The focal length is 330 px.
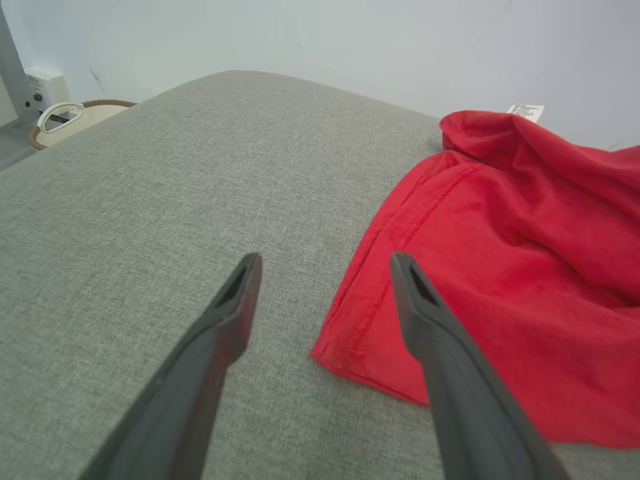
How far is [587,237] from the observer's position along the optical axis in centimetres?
18.4

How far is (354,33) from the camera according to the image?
1.721 feet

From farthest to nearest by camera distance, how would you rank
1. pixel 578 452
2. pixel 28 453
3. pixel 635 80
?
pixel 635 80 → pixel 578 452 → pixel 28 453

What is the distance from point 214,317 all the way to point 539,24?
0.613 m

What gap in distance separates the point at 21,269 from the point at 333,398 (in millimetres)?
169

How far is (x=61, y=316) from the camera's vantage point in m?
0.148

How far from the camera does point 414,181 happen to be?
235 mm

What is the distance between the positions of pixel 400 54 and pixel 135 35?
51.8 centimetres

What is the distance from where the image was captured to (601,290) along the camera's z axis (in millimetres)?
179

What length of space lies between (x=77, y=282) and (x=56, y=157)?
137mm

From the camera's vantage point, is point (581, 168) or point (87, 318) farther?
point (581, 168)

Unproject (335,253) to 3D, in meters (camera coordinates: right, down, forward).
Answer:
(0.008, 0.008, 0.189)

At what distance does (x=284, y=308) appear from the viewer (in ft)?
0.536

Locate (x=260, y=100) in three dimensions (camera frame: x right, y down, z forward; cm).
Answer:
(-6.2, -14.4, 33.1)

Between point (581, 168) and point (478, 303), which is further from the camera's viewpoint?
point (581, 168)

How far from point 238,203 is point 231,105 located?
0.158 metres

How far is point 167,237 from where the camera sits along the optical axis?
0.600 feet

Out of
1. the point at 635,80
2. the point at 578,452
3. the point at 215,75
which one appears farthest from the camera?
the point at 635,80

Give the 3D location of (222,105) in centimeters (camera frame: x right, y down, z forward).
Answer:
(-9.7, -13.2, 31.5)

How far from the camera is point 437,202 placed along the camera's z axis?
20.9 centimetres

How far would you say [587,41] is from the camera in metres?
0.449

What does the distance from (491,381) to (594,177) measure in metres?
0.198

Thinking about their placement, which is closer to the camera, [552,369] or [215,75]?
[552,369]
